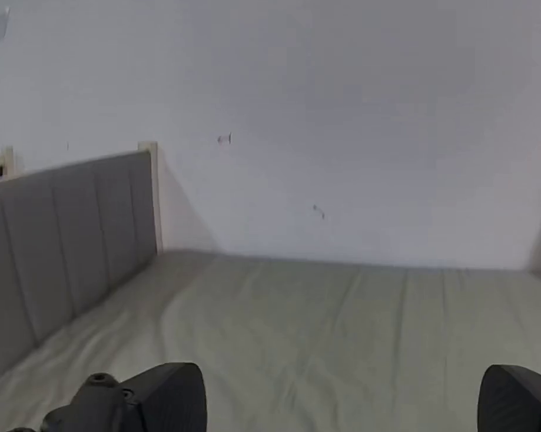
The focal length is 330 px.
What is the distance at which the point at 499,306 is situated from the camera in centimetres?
76.2

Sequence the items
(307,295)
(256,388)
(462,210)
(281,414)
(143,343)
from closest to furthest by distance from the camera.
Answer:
(281,414) → (256,388) → (143,343) → (307,295) → (462,210)

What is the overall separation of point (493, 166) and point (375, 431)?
944 mm

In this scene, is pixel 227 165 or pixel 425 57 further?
pixel 227 165

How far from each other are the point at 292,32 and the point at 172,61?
431mm

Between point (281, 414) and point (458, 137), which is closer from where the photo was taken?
point (281, 414)

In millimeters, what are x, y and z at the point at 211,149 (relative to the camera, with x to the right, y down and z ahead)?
(-207, -226, 1137)

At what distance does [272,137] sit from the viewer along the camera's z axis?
1.08m

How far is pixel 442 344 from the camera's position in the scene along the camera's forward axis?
634 millimetres

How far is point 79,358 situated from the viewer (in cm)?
59.9

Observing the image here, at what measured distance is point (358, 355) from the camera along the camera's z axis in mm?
625

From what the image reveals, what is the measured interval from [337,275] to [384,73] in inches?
26.07

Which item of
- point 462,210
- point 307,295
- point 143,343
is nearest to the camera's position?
point 143,343

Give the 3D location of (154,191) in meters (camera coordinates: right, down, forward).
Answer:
(-0.422, -0.086, 1.180)

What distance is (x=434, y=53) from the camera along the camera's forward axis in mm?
903

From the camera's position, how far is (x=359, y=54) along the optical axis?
3.150 feet

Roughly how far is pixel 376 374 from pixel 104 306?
0.69 metres

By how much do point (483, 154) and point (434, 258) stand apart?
409mm

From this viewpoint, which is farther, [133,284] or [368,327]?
[133,284]

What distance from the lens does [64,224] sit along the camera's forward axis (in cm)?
72.5

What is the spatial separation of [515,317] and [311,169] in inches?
30.30

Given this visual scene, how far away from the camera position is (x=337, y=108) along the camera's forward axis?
1019mm

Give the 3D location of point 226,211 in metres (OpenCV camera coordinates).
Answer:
(-0.157, -0.014, 1.181)
